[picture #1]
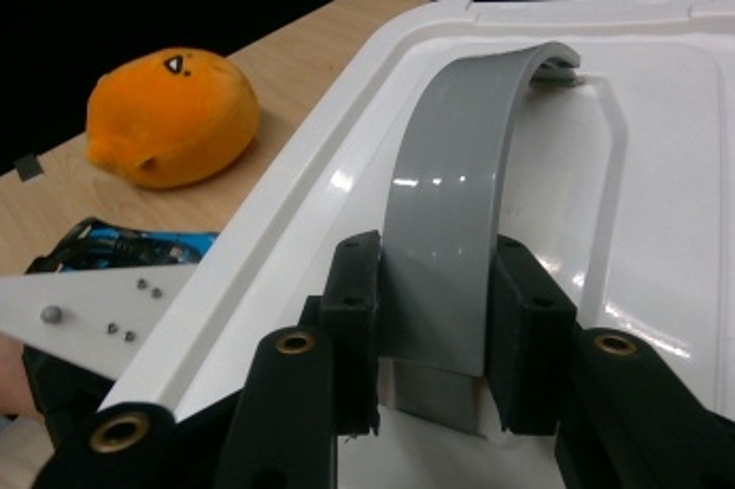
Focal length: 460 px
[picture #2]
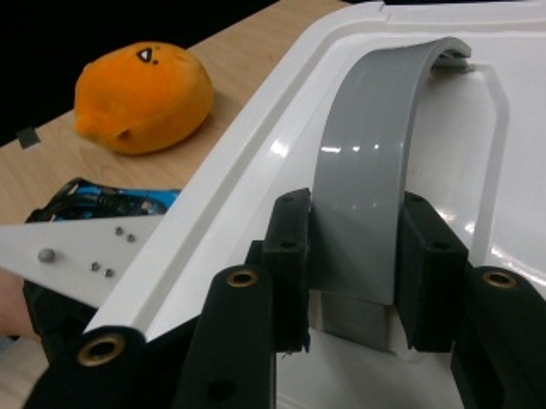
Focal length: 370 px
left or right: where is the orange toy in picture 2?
Left
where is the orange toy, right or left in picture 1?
Left
